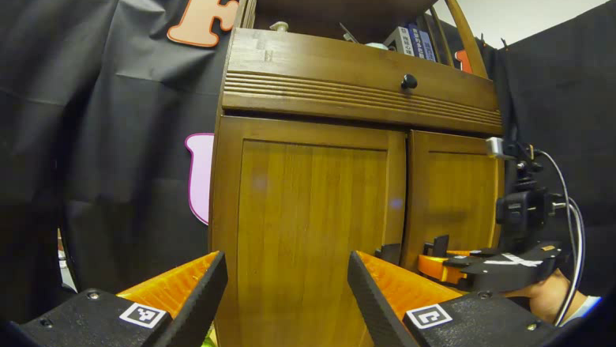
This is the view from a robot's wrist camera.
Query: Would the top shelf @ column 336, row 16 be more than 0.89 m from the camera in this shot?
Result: no
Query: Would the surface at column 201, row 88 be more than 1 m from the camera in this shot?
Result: no
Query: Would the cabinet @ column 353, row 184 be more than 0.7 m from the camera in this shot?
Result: no
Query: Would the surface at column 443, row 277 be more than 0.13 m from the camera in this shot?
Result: yes
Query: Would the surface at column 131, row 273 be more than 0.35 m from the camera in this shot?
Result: yes
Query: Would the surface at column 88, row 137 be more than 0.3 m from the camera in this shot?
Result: yes
